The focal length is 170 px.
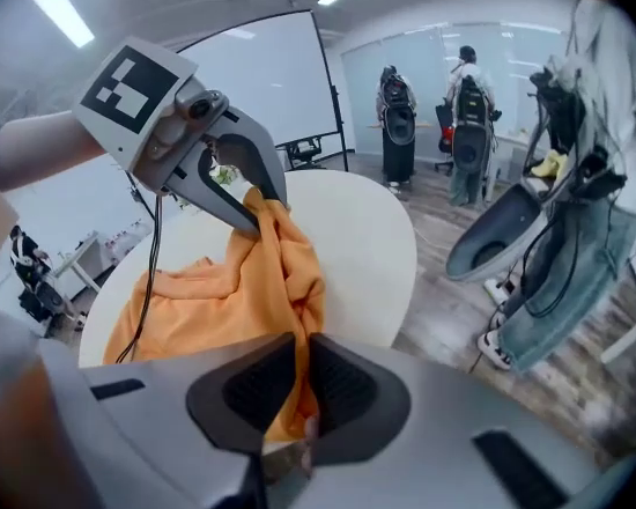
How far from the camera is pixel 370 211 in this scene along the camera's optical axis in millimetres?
371

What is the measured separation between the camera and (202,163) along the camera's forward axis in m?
0.121

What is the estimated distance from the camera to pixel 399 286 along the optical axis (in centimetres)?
21.8

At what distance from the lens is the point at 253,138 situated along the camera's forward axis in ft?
0.435

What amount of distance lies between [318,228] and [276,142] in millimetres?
1057

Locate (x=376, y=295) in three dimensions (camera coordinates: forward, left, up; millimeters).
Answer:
(215, -74, -52)

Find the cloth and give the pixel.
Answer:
(206, 294)

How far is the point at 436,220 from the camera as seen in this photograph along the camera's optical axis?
152.0 centimetres

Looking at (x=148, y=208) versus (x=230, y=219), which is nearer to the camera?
(x=230, y=219)

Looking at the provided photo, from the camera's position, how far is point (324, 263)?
276mm

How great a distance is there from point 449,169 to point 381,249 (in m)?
3.125

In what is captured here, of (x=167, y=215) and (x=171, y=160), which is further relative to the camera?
(x=167, y=215)

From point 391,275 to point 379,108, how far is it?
2412 mm

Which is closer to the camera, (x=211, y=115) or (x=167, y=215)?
(x=211, y=115)

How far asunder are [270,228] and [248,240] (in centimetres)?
3.5

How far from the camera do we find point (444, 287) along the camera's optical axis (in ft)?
3.349

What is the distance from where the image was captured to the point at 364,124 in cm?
322.6

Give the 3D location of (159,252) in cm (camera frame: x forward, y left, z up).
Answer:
(44.0, 51.5, 0.3)
